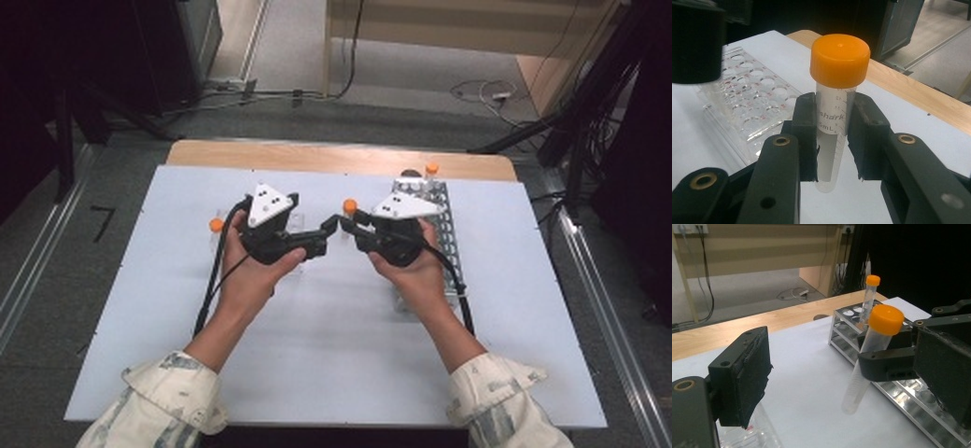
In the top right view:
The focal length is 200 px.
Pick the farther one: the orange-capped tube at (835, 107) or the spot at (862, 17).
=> spot at (862, 17)
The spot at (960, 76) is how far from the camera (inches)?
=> 66.6
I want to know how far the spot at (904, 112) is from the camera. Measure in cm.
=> 31.0
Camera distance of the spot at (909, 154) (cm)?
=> 6.3
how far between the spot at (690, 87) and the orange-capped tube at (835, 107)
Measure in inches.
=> 13.4
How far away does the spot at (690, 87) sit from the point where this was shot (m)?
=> 0.329
